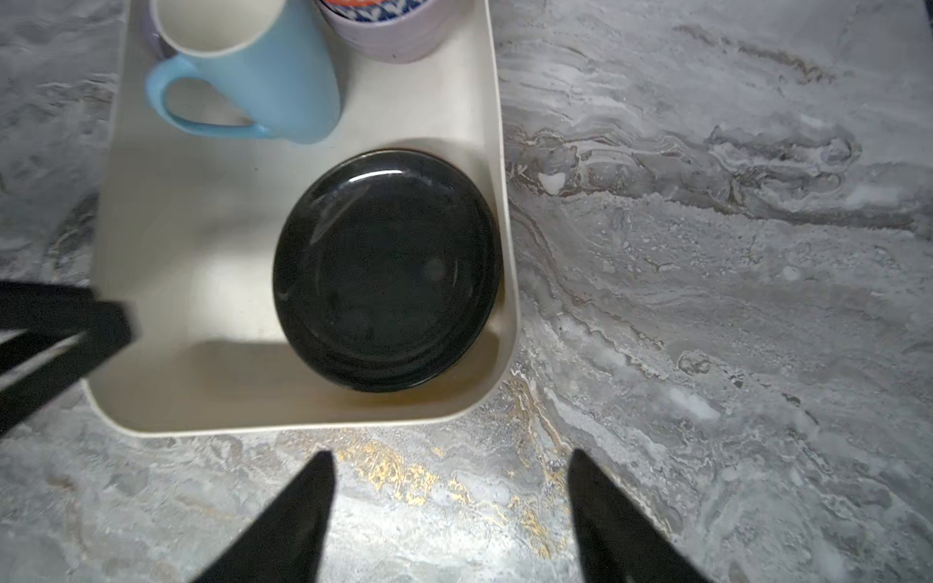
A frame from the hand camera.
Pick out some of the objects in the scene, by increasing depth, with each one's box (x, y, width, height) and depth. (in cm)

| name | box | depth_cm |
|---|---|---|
| light blue mug | [146, 0, 194, 143] | 19.8 |
| black plate | [273, 150, 228, 242] | 22.7 |
| purple bowl | [317, 0, 156, 64] | 23.6 |
| purple bowl | [140, 1, 36, 60] | 24.1 |
| white plastic tray | [87, 0, 431, 435] | 28.2 |

